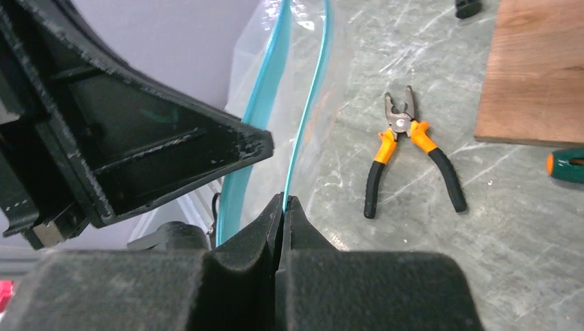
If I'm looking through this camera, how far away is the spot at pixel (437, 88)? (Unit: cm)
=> 30.4
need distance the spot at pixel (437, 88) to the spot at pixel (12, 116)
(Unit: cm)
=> 32.1
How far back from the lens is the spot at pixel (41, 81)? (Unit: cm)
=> 10.6
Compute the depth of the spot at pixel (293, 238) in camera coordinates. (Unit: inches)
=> 3.5
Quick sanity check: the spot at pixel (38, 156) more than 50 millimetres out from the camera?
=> yes
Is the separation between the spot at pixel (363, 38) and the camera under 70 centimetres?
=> yes
